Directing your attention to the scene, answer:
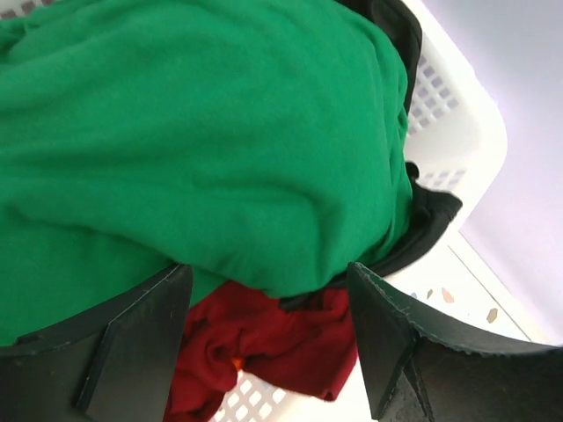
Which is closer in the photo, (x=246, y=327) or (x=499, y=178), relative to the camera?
(x=246, y=327)

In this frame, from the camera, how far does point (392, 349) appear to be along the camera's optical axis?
89 millimetres

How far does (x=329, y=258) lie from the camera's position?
18.3 centimetres

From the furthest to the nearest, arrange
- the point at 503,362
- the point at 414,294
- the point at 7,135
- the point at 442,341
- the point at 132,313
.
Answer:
the point at 414,294, the point at 7,135, the point at 132,313, the point at 442,341, the point at 503,362

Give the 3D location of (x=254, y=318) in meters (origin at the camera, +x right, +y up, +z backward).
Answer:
(-0.018, -0.057, -0.185)

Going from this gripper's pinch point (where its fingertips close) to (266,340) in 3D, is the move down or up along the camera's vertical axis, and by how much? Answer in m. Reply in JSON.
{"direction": "down", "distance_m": 0.049}

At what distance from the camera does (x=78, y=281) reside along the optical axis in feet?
0.451

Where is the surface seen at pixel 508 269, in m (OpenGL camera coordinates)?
(0.235, -0.059, -0.361)

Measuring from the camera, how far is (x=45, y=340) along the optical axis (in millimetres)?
70

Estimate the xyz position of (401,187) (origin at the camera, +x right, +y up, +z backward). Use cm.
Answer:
(7.1, 1.6, -21.3)

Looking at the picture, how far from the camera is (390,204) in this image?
0.651ft

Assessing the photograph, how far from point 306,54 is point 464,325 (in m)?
0.127

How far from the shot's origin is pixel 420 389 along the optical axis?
71 millimetres

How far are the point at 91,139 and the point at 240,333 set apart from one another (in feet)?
0.406

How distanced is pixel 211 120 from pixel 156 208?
0.140 feet

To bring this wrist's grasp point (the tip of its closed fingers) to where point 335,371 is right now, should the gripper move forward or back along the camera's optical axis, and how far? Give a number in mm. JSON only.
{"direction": "forward", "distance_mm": 22}

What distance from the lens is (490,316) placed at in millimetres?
355

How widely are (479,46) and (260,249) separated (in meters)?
0.215

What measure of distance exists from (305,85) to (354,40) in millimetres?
43

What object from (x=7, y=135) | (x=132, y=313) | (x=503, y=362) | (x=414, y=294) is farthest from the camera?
(x=414, y=294)

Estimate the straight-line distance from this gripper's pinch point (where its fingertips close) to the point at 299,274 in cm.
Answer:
3.3

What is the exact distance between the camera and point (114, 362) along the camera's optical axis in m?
0.081

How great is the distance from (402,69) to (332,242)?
0.129 metres

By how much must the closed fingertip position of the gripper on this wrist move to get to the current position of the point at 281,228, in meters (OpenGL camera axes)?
(0.005, 0.018, -0.013)

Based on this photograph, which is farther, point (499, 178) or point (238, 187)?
point (499, 178)

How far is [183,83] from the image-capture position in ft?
0.467
